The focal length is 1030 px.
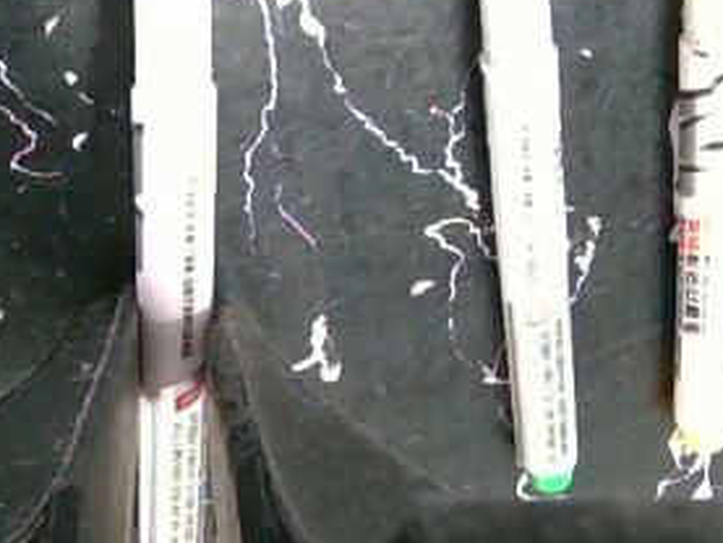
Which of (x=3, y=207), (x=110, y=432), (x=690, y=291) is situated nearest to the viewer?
(x=110, y=432)

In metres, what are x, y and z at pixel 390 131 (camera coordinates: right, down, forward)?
(0.004, -0.020, 0.146)

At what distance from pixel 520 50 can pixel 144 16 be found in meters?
0.05

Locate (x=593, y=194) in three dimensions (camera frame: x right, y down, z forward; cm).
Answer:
(3.7, -1.3, 17.3)

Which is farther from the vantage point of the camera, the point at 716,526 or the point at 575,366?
the point at 575,366

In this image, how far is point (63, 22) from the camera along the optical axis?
0.375 ft

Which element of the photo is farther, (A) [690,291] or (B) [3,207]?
(A) [690,291]

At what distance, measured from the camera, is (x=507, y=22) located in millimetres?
135

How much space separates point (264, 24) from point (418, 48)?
0.076 ft

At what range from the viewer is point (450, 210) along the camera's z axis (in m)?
0.16

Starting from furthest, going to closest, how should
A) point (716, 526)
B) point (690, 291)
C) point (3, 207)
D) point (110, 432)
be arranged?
point (690, 291)
point (3, 207)
point (110, 432)
point (716, 526)

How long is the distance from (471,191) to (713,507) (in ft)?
0.41

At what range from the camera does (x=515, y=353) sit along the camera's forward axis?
0.18 meters

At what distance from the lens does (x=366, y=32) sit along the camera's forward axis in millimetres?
134

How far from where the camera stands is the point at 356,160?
5.79 inches

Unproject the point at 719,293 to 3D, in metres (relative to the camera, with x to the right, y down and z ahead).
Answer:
(0.059, 0.003, 0.187)

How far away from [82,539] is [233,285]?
75mm

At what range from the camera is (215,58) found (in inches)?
4.98

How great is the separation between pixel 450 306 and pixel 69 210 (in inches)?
2.76

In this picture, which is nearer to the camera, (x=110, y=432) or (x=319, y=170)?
(x=110, y=432)

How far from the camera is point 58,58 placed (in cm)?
11.7

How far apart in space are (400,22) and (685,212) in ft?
0.22

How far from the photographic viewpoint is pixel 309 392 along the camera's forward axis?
0.10 meters
